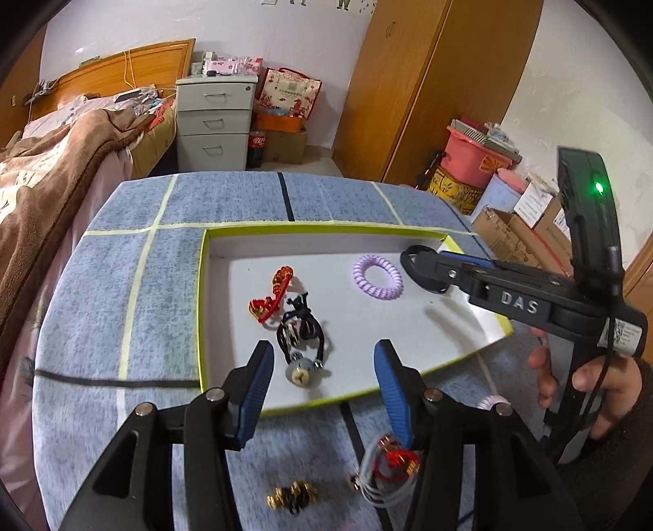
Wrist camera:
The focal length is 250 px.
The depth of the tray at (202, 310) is 15 centimeters.
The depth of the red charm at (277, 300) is 19 centimeters.
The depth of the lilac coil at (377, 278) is 25 centimeters.
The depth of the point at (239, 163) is 119 centimeters.
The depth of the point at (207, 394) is 7 centimeters.
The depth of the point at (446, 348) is 21 centimeters.
